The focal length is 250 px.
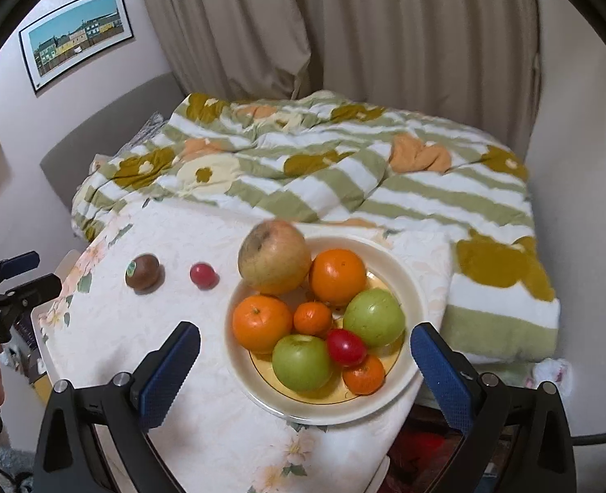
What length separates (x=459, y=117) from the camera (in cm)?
96.4

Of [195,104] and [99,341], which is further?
[195,104]

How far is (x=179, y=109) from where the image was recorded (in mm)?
1048

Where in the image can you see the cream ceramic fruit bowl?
(416,298)

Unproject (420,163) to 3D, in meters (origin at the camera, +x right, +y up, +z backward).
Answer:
(0.360, 0.255, -0.683)

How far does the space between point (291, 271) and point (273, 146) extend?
757mm

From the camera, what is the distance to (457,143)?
719 mm

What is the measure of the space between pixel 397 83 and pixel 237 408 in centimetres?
137.4

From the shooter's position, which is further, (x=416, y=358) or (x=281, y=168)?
(x=281, y=168)

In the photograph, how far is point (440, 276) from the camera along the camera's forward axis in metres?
0.250

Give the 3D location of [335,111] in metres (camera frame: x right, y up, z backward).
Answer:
(0.144, 0.599, -0.995)

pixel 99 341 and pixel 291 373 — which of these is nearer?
pixel 291 373

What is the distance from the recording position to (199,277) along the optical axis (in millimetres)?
292

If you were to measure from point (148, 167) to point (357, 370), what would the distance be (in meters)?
1.182

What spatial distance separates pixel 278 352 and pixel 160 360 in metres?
0.133

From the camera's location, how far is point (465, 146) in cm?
69.8

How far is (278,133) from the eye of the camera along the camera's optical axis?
0.875 meters

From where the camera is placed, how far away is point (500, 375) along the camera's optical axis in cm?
33.5
